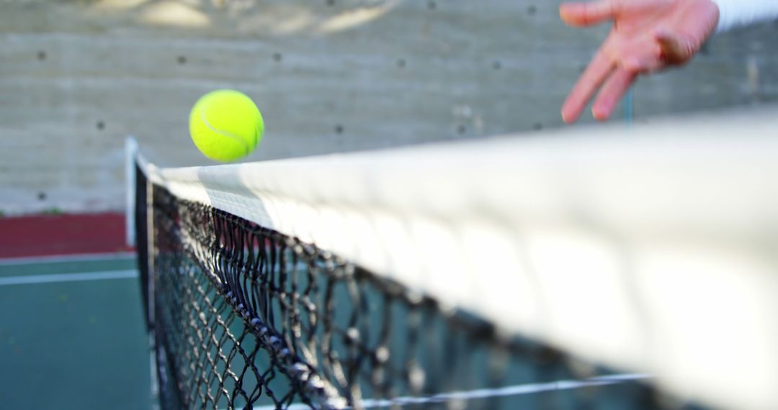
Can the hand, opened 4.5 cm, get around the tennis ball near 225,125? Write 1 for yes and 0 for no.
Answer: 0
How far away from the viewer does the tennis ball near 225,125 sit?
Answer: 100.2 cm
